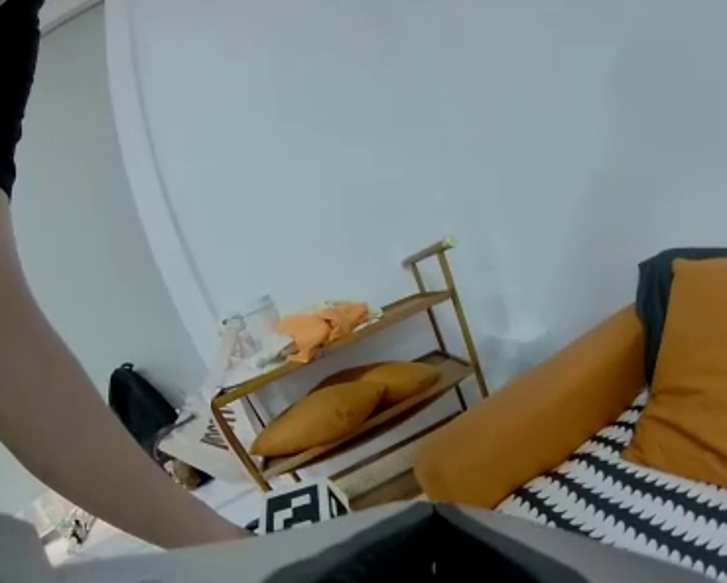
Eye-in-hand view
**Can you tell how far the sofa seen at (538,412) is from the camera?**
About 385 mm from the camera.

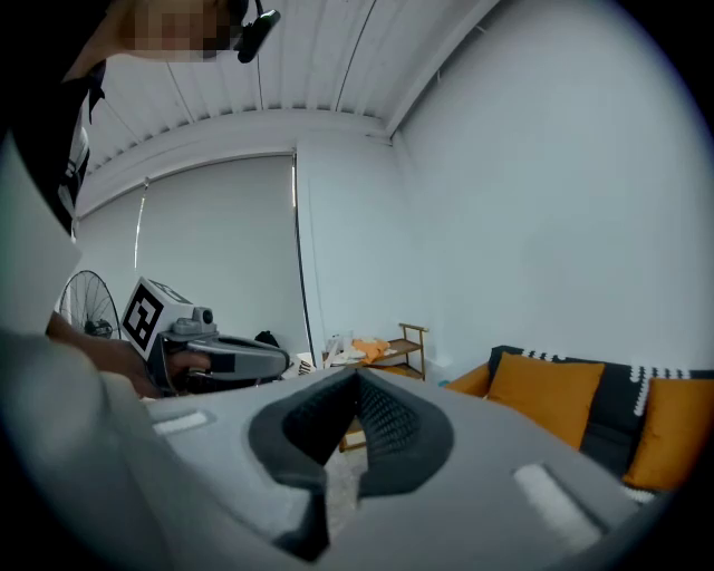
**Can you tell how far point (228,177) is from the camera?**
About 1224 mm from the camera.

